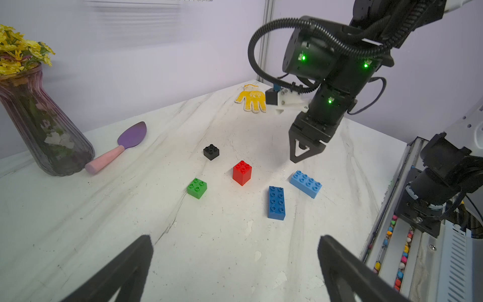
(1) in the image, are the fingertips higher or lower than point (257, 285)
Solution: In the image, the fingertips appear higher than point (257, 285).
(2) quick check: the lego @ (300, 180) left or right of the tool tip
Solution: For the lego @ (300, 180), it's right.
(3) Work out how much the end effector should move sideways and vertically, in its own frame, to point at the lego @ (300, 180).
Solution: It's 149mm to the right and 159mm down.
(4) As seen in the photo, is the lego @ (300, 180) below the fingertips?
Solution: No.
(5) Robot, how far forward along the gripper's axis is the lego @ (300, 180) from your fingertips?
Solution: Looks like 267mm.
